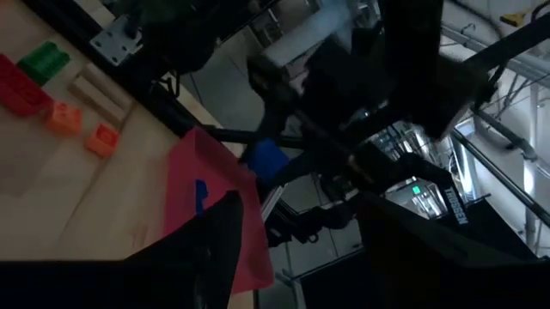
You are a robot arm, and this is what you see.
In a 180-degree rotated copy of this photo, is the gripper to the right of the wooden block at column 82, row 89?
no

To tow the plastic brick at column 23, row 98 toward the nearer side edge of the picture, do you pull it left?
yes

If we cropped this photo down to only its left half, would the green block at column 43, row 63 still be in it?
yes

If the gripper closed right now aiming at the green block at column 43, row 63, on which side of the green block at column 43, row 63, from the camera's view, would the gripper close, right or left?
right

Swiping the plastic brick at column 23, row 98 toward the gripper: right or left, from the camera's view?
right

